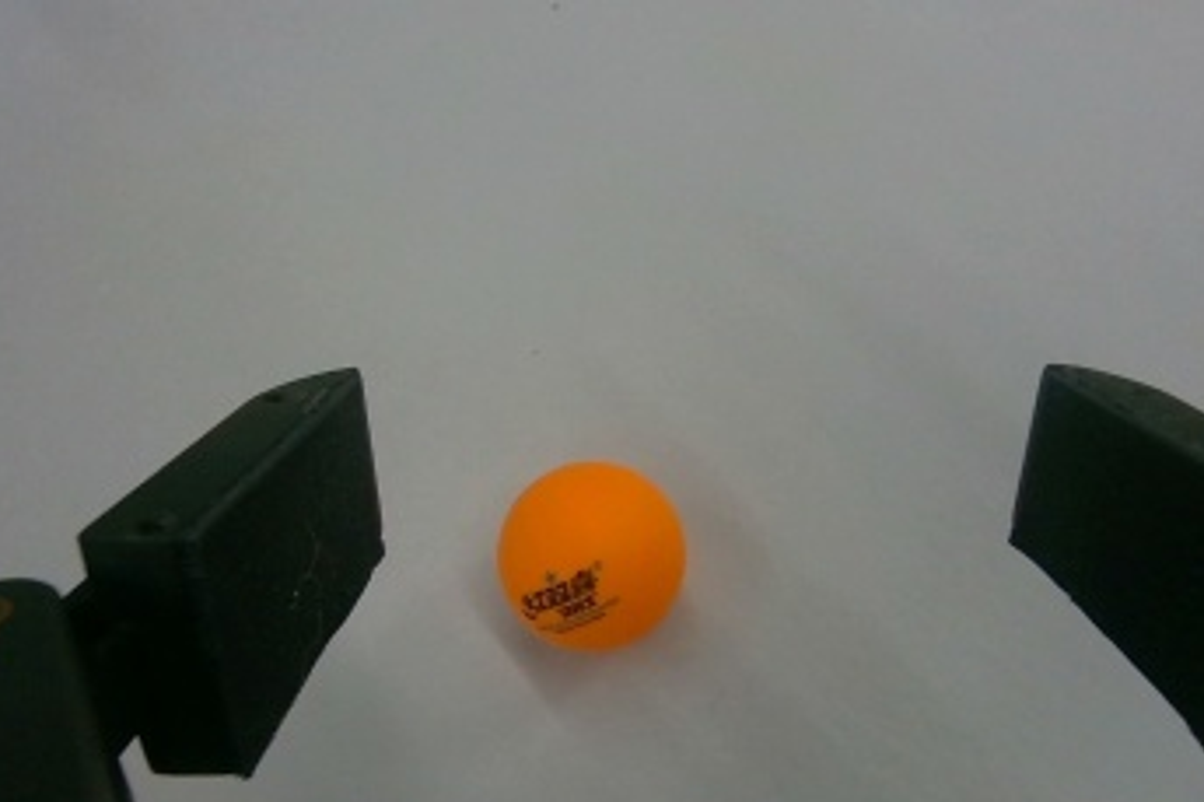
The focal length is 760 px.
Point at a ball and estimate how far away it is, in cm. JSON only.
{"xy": [589, 555], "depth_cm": 14.5}
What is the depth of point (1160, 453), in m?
0.077
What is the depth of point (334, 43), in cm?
26.7
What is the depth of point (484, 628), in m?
0.175
